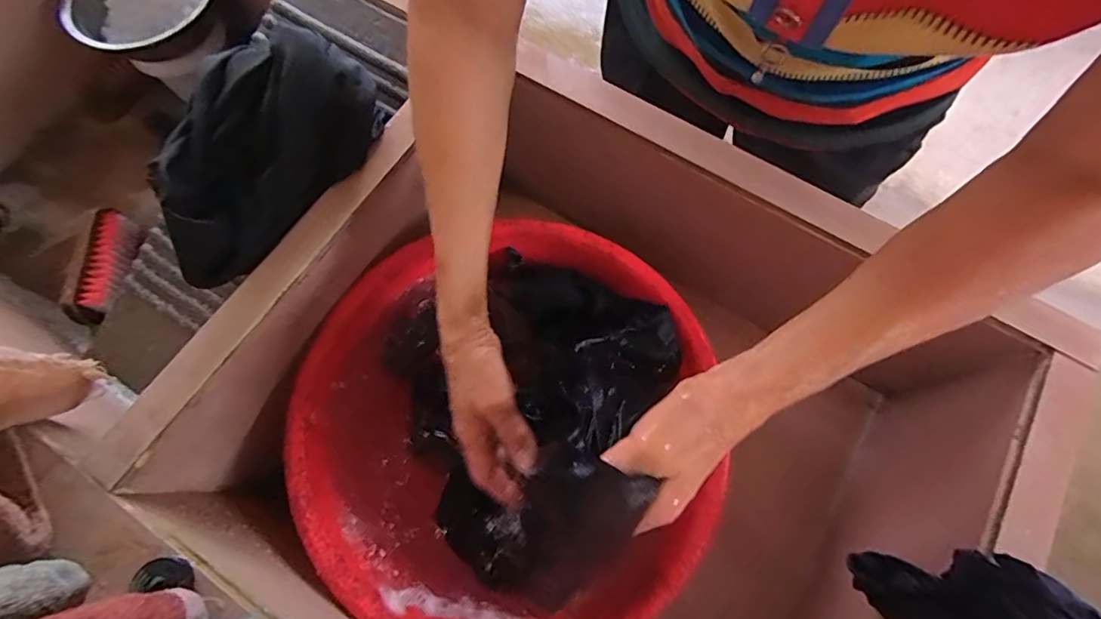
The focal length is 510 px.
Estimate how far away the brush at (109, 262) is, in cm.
57.3
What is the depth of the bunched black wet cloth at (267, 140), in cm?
39.4
